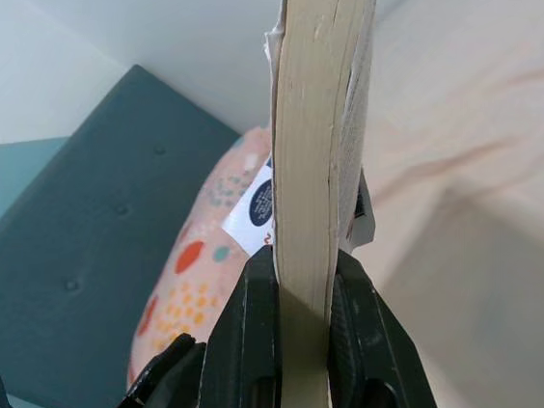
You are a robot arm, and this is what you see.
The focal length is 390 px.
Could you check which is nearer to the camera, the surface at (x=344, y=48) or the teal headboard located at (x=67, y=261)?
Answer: The surface at (x=344, y=48)
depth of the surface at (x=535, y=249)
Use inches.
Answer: ~11.7 inches
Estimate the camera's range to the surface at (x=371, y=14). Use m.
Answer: ~0.083 meters
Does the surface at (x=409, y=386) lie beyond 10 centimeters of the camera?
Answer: No
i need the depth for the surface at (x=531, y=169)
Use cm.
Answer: ~33.8 centimeters
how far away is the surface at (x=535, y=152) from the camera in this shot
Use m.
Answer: ~0.344 meters
